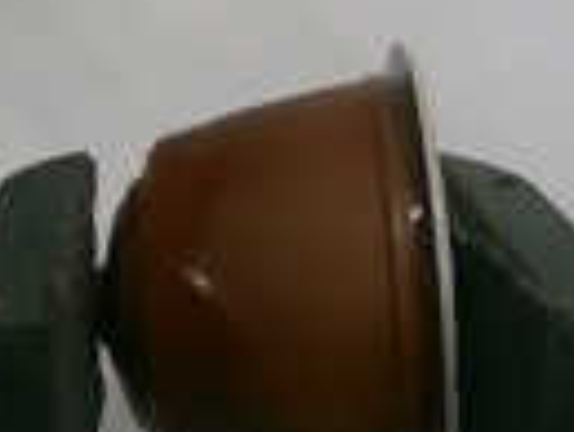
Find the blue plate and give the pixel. not in the image
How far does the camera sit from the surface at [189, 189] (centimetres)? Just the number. 9.0
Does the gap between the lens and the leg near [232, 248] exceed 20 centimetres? leg not found
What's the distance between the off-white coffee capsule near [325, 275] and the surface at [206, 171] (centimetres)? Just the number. off-white coffee capsule not visible
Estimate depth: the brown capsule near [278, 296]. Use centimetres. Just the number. 8.5
